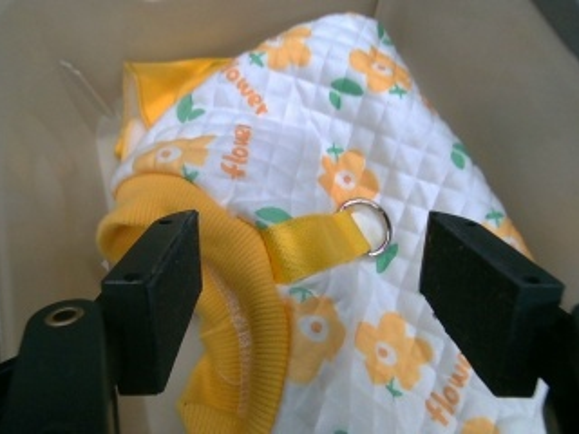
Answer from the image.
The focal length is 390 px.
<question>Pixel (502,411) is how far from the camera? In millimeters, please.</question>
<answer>134 mm</answer>
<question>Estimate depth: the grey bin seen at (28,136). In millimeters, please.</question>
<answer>142 mm</answer>
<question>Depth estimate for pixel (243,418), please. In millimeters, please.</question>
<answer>118 mm</answer>
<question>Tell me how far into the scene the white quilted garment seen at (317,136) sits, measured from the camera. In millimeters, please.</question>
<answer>171 mm</answer>
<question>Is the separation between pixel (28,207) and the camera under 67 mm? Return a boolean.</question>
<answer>false</answer>
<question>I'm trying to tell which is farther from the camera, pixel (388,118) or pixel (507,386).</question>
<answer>pixel (388,118)</answer>
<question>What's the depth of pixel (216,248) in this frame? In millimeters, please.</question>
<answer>132 mm</answer>
